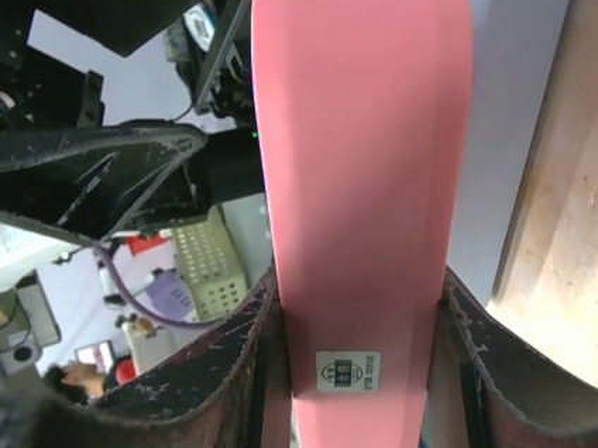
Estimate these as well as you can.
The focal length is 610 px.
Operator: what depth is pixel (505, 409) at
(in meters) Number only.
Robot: 0.063
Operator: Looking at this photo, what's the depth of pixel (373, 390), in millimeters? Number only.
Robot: 131
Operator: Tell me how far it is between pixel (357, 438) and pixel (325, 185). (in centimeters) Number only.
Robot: 7.4
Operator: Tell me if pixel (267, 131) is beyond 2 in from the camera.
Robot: Yes.
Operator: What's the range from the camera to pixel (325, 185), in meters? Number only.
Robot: 0.097
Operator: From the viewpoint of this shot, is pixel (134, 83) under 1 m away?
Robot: Yes.
